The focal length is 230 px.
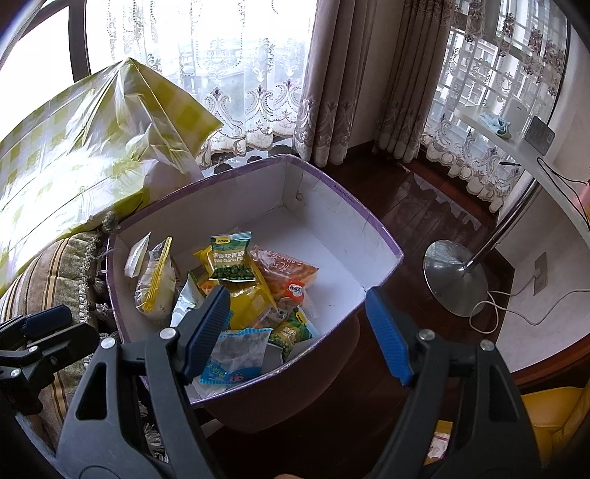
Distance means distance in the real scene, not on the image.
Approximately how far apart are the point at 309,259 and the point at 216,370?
22.7 cm

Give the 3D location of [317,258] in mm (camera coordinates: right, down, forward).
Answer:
(31, 47, 374)

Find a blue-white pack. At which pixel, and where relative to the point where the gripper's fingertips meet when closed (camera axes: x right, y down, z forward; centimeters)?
(236, 353), offset (-6.5, 9.1, 7.3)

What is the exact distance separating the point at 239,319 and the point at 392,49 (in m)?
1.463

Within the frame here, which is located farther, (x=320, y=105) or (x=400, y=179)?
(x=400, y=179)

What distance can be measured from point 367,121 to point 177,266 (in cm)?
133.8

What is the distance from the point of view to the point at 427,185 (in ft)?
4.884

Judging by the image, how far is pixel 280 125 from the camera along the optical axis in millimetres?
1137

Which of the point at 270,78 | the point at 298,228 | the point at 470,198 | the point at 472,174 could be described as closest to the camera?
the point at 298,228

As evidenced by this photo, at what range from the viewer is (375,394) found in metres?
0.622

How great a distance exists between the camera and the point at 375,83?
103.3cm

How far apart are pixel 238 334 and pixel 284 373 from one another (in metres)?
0.105

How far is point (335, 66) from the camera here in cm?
76.8

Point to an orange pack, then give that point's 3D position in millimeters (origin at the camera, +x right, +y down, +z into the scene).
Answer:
(291, 272), at (-10, 57, 299)

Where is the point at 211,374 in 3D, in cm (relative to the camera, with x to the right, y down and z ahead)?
(-9.8, 16.3, 20.5)

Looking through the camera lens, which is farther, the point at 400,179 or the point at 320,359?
the point at 400,179

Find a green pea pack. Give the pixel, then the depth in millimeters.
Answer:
(231,259), 254 millimeters

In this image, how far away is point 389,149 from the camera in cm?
140.2

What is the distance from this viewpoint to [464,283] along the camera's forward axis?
2.835 feet

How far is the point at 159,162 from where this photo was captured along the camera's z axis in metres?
0.273
